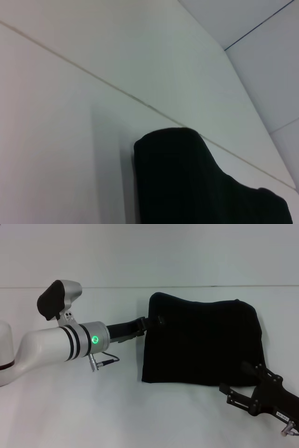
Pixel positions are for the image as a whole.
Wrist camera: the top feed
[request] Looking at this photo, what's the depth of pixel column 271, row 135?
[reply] about 86.2 centimetres
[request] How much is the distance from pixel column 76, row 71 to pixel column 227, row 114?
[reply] about 43.7 centimetres
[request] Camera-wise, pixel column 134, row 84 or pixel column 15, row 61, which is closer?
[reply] pixel column 15, row 61
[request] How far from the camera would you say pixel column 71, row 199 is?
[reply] about 19.8 centimetres
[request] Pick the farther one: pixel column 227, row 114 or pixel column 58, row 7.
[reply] pixel column 227, row 114
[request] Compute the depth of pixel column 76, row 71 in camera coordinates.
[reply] about 28.7 centimetres
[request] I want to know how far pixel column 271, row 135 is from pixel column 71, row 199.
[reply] about 78.9 centimetres
